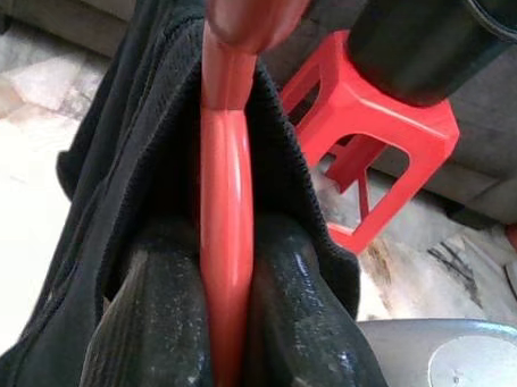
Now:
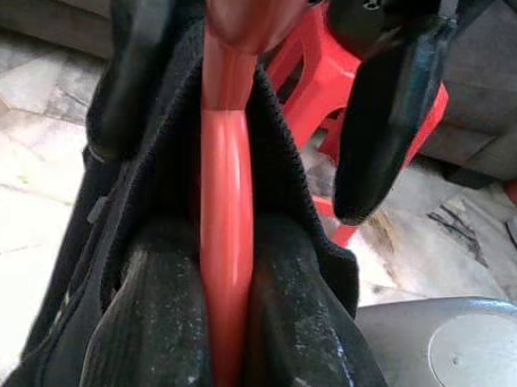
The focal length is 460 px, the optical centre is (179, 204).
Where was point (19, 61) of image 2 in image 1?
[39, 58]
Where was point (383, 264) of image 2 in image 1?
[379, 295]
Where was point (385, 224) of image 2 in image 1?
[385, 255]
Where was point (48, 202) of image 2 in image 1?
[53, 199]
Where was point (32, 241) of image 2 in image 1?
[33, 234]
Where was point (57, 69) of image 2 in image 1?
[75, 69]
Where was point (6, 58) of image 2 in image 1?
[26, 53]
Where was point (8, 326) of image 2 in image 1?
[0, 316]
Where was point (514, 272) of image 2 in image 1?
[508, 317]
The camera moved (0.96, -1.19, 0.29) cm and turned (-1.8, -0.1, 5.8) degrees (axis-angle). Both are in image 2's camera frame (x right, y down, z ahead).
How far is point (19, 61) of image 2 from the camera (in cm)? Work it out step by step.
Same point in image 1: (39, 58)
Lens distortion: small
Corrected for the turn = (39, 58) rotated by (1.8, 0.1, -5.8) degrees = (24, 57)
Parallax in x = 24 − 19 = 5 px, too small to triangulate
Depth by eye ≈ 123.2 cm
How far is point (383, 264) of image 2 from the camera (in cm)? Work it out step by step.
Same point in image 1: (379, 295)
Lens distortion: small
Corrected for the turn = (379, 295) rotated by (1.8, 0.1, -5.8) degrees = (386, 260)
Parallax in y = 260 − 264 = -4 px, too small to triangulate
Depth by eye ≈ 123.6 cm
